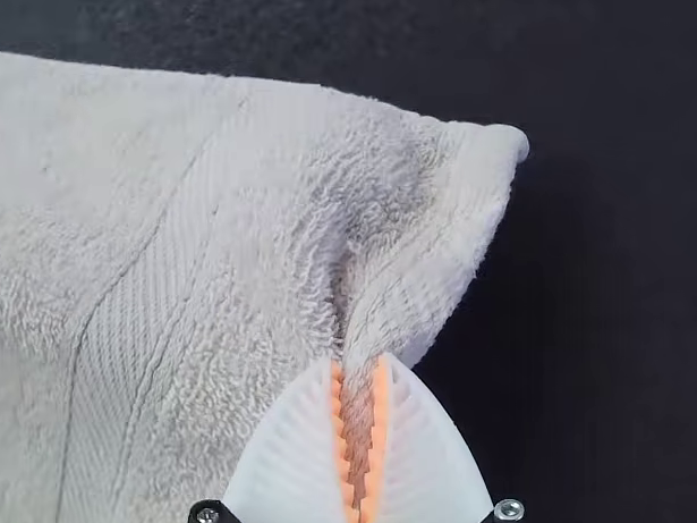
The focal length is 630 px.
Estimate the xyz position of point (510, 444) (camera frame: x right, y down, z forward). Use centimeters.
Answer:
(4.1, 4.7, 15.0)

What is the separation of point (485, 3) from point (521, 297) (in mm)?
114

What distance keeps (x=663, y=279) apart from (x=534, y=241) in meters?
0.042

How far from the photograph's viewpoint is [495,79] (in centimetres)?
19.3

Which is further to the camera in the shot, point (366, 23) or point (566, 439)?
point (366, 23)

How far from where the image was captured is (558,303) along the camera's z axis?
162 mm

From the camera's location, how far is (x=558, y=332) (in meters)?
0.159

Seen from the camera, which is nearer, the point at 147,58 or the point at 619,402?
the point at 619,402

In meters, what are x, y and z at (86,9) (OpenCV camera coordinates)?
(-0.116, -0.112, 0.231)

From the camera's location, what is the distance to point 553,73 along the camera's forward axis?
192 mm

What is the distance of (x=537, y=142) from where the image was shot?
0.182m

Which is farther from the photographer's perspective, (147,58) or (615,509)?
(147,58)

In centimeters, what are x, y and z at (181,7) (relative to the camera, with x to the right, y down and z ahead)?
(-6.6, -10.1, 22.1)

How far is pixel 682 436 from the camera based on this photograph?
0.144 meters

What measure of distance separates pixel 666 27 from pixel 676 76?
26 mm

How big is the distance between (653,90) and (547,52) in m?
0.041

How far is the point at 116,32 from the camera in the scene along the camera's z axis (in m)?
0.221

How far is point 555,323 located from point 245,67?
0.431 ft

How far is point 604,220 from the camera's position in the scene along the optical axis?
0.170 m

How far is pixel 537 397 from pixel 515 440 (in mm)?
13

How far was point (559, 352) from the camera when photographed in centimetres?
15.8
